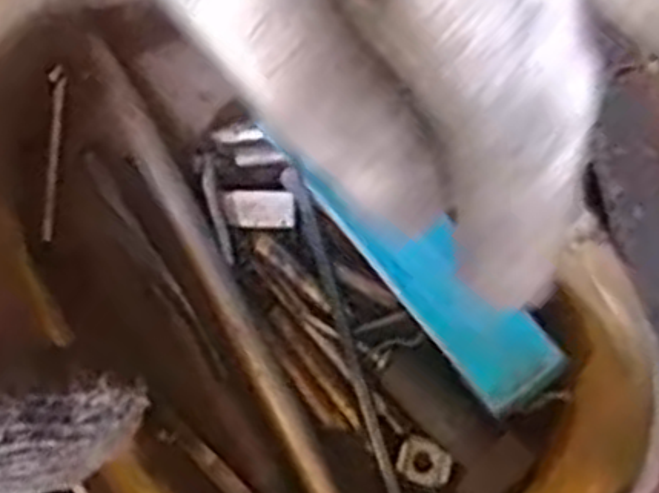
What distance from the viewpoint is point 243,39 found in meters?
0.204

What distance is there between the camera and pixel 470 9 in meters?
0.171

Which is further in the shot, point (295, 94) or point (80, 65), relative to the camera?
point (80, 65)

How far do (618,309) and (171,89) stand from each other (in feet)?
0.440

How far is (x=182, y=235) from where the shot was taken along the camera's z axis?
11.28 inches

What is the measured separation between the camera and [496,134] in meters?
0.178

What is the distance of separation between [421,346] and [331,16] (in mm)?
117

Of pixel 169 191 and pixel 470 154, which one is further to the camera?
pixel 169 191

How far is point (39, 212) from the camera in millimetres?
293

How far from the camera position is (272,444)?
0.282m

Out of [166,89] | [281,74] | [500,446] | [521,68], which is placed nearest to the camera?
[521,68]

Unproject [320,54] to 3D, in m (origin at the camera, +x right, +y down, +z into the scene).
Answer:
(-0.002, -0.036, 0.200)

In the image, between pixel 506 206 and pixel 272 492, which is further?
pixel 272 492

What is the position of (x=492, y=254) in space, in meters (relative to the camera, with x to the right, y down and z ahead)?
(0.031, 0.002, 0.206)

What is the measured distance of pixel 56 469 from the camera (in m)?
0.227

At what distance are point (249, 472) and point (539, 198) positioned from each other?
131 millimetres

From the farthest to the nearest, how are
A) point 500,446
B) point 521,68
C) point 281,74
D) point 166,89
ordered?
point 166,89 → point 500,446 → point 281,74 → point 521,68

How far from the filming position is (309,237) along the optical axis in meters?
0.292

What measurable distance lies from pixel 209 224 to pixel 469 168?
0.118 m

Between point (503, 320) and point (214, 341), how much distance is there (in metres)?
0.077

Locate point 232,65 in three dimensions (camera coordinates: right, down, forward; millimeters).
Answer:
(-19, -36, 212)

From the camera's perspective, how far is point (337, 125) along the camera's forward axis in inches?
8.13

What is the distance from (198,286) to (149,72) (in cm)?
6.2
